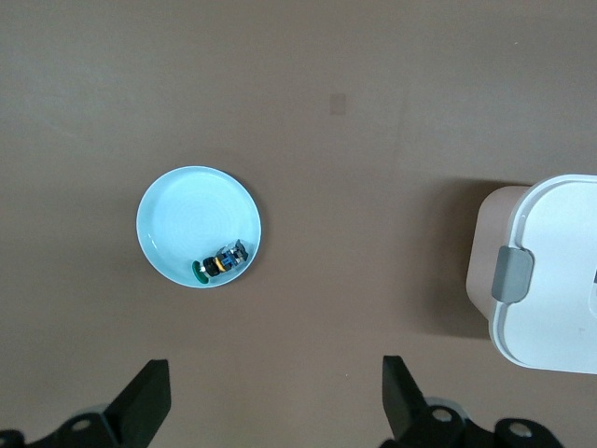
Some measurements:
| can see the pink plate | False |
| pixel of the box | (550, 271) |
